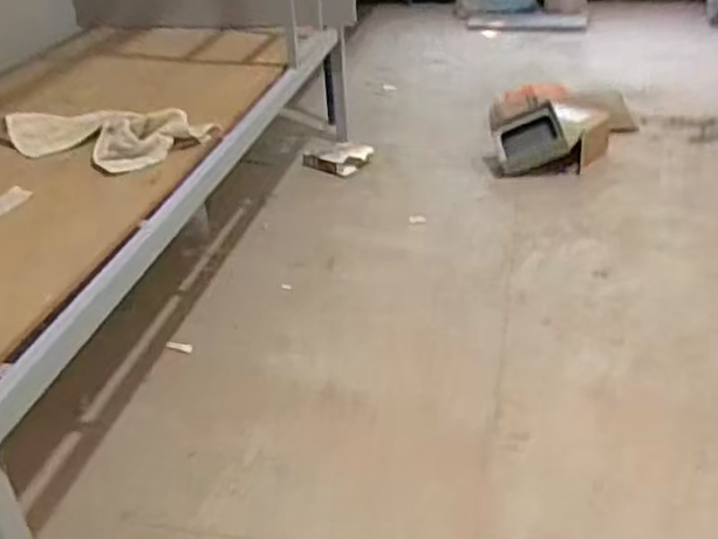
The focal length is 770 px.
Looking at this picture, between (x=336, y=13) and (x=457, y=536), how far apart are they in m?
1.45

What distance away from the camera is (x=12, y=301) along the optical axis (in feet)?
3.68

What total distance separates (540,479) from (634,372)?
38.6cm

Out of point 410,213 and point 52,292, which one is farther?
point 410,213

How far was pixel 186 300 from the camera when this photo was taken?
67.97 inches

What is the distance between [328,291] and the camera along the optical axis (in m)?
1.74

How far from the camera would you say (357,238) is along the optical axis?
1940mm

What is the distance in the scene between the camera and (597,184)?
2.15m

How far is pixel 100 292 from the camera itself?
1.09 metres

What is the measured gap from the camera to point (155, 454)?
1.33m

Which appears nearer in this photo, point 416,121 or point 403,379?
point 403,379

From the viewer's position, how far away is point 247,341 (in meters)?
1.58

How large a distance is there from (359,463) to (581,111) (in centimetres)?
133.0

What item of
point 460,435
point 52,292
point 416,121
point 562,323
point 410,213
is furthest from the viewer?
point 416,121

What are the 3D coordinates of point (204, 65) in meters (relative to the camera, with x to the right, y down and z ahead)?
(-0.383, -0.506, 1.915)

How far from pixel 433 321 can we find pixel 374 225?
1.473 ft

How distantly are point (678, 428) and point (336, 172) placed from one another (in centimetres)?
120.5

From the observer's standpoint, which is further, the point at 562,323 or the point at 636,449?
the point at 562,323

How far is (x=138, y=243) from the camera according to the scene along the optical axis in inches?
46.87

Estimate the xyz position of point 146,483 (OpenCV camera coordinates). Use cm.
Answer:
(-34.9, 35.2, 127.5)

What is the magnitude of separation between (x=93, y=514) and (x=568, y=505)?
75.4 cm

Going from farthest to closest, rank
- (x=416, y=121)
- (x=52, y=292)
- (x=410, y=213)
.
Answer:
(x=416, y=121) → (x=410, y=213) → (x=52, y=292)

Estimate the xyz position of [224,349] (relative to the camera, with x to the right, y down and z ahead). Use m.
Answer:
(-0.273, 0.162, 1.566)
